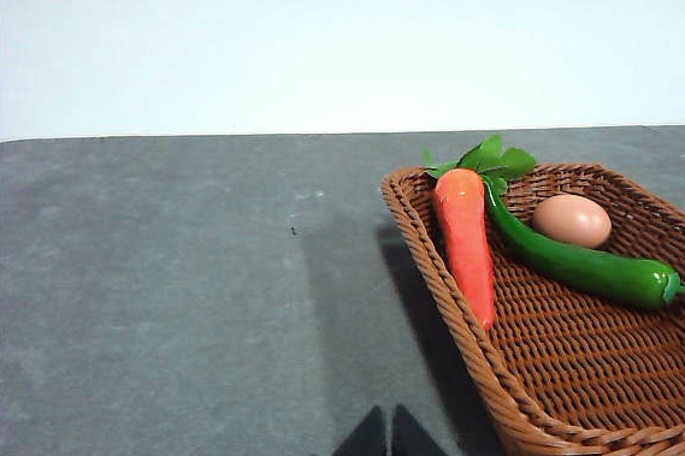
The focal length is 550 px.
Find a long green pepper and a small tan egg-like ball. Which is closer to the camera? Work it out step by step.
Long green pepper: pixel (580, 265), depth: about 37.1 cm
Small tan egg-like ball: pixel (571, 220), depth: about 41.3 cm
Compare the depths: 37.1 < 41.3
Closer: long green pepper
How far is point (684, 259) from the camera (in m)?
0.360
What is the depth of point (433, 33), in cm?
67.9
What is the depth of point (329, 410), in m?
0.295
